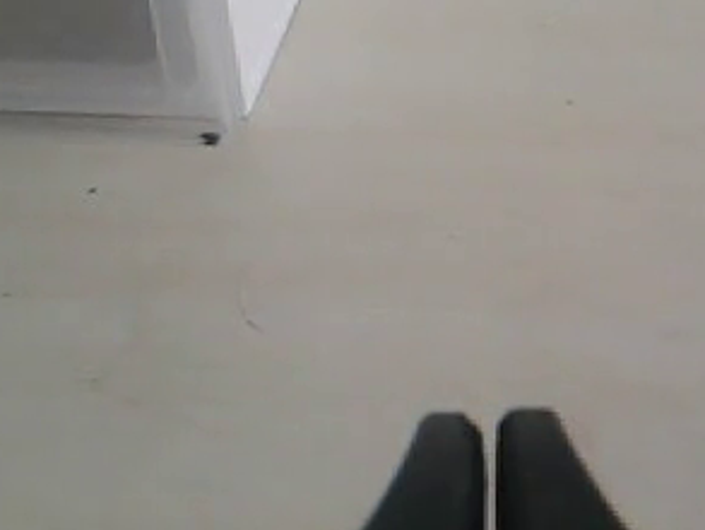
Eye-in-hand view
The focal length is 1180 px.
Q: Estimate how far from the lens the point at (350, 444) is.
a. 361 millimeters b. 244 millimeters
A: a
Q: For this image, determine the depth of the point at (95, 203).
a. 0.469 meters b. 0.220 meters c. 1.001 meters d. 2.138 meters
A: a
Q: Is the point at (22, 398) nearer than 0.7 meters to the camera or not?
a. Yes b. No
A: a
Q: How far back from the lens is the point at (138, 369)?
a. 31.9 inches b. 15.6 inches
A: b
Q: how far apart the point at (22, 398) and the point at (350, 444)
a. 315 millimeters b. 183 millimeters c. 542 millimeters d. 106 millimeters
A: d
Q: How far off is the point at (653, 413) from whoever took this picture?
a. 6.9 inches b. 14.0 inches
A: b
